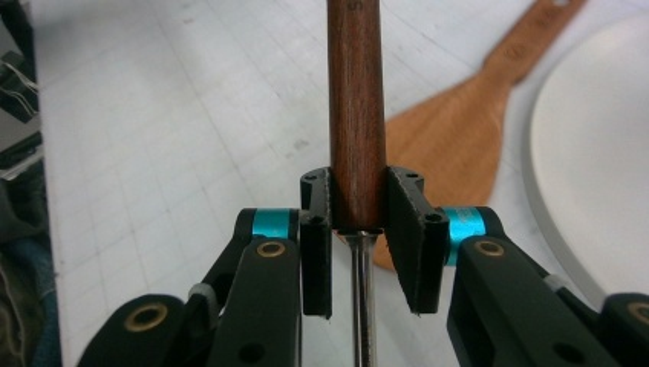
distance from the surface at column 631, row 167 to the surface at column 515, row 152 is roughly 44 millimetres
The z-distance from the camera to the surface at column 100, row 185 is 220 millimetres.
Comparing how far the surface at column 632, row 269 and the surface at column 541, row 135 are from the camera, the nearer is the surface at column 632, row 269.
The surface at column 325, row 123 is at a depth of 203 millimetres.
In the real scene, the surface at column 100, row 185 and the surface at column 185, row 246 are separated by 89 millimetres, point to point.
